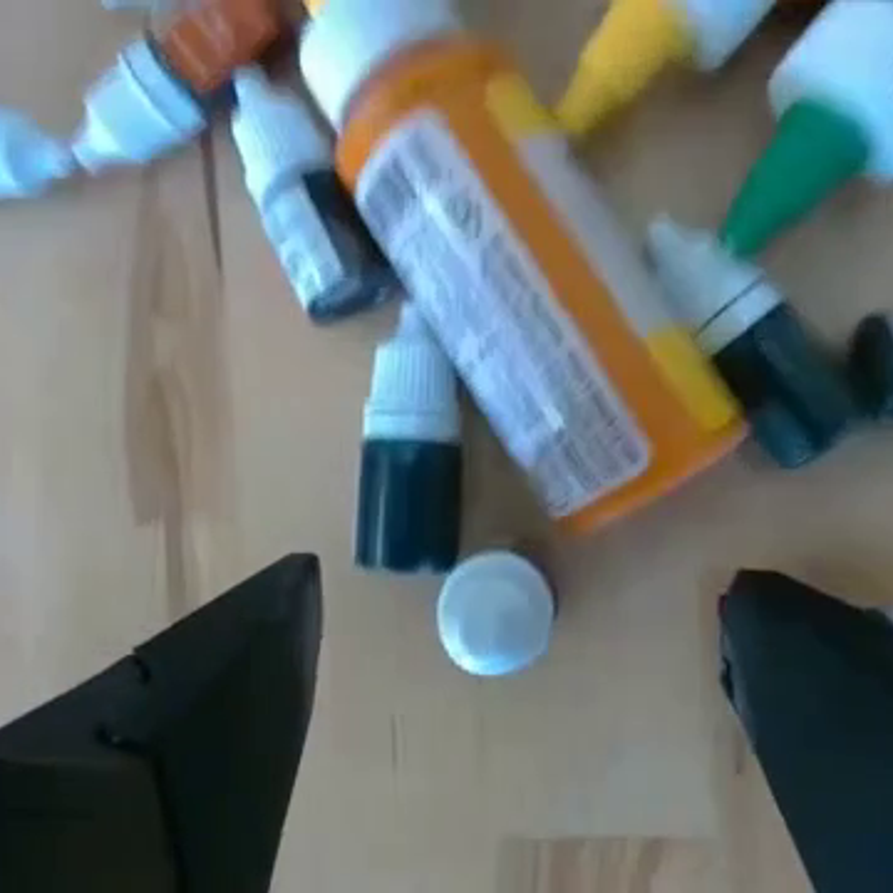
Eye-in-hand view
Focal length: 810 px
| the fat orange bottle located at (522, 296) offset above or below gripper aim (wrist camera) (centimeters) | 4 up |
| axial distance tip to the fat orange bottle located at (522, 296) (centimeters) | 2 |
